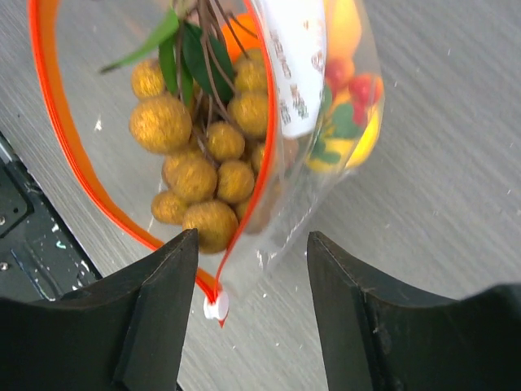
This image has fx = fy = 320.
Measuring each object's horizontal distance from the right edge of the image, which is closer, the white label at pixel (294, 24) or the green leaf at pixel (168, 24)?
The white label.
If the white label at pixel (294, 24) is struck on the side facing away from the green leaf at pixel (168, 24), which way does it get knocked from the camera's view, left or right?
Left.
